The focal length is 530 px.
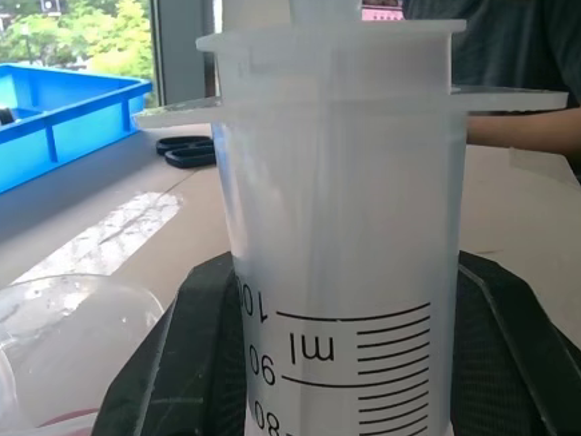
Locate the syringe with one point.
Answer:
[333, 314]

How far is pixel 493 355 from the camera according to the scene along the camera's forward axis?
0.070 m

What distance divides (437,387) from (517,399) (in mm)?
20

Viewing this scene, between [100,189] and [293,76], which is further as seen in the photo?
[100,189]

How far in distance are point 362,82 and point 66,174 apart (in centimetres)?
47.6

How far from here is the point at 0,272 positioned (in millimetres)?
344

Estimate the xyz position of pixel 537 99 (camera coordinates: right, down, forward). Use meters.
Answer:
(0.038, -0.018, 0.081)

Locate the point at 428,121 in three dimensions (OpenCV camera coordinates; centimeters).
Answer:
(1.8, -1.3, 7.1)

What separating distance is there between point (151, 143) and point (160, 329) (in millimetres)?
557

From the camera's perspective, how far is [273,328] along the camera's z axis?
0.079m

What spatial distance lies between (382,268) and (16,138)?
1.424 feet

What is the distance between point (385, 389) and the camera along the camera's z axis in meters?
0.077

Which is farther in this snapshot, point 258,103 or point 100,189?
point 100,189

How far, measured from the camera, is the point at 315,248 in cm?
7.3

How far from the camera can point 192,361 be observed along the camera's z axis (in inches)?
2.63

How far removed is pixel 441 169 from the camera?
0.240ft

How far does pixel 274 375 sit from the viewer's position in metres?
0.081

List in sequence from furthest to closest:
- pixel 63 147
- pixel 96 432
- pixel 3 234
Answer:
1. pixel 63 147
2. pixel 3 234
3. pixel 96 432
